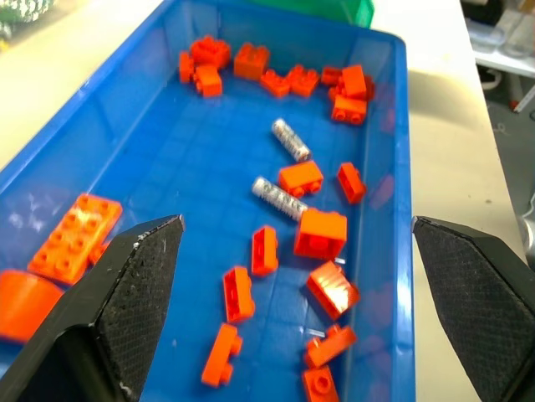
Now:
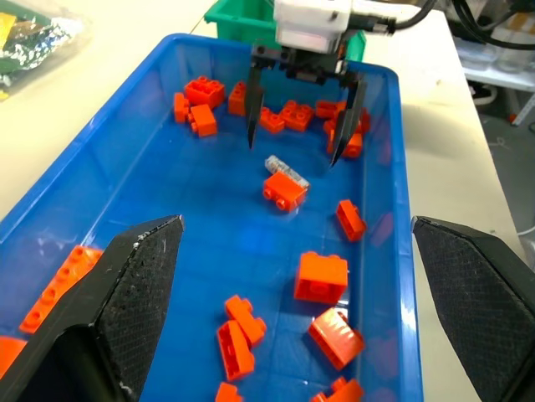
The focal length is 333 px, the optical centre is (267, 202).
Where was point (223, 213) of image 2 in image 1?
[226, 171]
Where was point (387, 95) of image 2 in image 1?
[393, 64]
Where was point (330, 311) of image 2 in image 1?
[328, 264]
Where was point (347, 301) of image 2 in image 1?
[344, 258]
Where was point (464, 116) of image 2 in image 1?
[468, 91]
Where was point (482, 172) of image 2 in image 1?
[482, 146]
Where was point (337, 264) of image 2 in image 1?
[337, 220]
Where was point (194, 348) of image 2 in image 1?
[196, 295]
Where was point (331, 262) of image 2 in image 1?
[331, 218]
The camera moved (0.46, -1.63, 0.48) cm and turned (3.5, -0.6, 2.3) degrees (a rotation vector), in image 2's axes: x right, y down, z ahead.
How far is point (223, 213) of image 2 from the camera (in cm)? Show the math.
Same point in image 1: (226, 171)
Lens distortion: small
With the camera's turn undone = (226, 171) rotated by (-3.5, 0.6, -2.3) degrees = (229, 193)
Disparity in y = 193 - 213 = -20 px
Pixels from centre = 193 - 202 = -9 px
Depth = (focal length * move down - pixels from centre * move ahead) / disparity = (333 * (-1.63) - (-9) * 0.48) / (-20) = (-542.79 - (-4.32)) / (-20) = -538.47 / (-20) = 26.9 cm
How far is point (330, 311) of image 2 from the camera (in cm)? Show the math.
Same point in image 1: (328, 264)
Lens distortion: small
With the camera's turn undone = (328, 264) rotated by (-3.5, 0.6, -2.3) degrees = (335, 283)
Disparity in y = 283 - 311 = -28 px
Pixels from centre = 283 - 202 = 81 px
Depth = (focal length * move down - pixels from centre * move ahead) / disparity = (333 * (-1.63) - 81 * 0.48) / (-28) = (-542.79 - 38.88) / (-28) = -581.67 / (-28) = 20.8 cm
